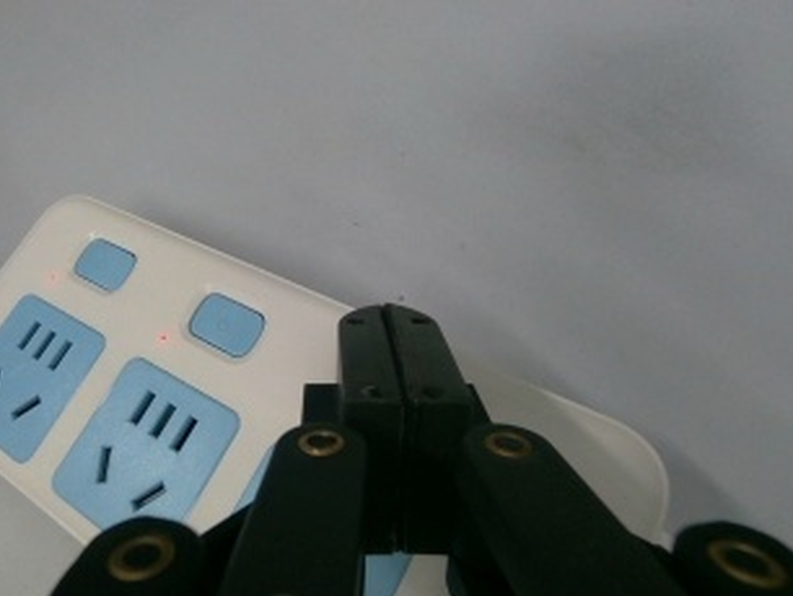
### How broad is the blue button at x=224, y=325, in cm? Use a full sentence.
The true width of the blue button at x=224, y=325 is 1.1 cm.

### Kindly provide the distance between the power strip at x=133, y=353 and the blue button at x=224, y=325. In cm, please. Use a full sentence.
In the real scene, the power strip at x=133, y=353 and the blue button at x=224, y=325 are separated by 2.3 cm, point to point.

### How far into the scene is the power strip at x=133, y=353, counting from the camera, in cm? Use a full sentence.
Relative to the camera, the power strip at x=133, y=353 sits at a depth of 13.2 cm.

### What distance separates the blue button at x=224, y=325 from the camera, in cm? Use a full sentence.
Seen from the camera, the blue button at x=224, y=325 lies at a depth of 12.9 cm.

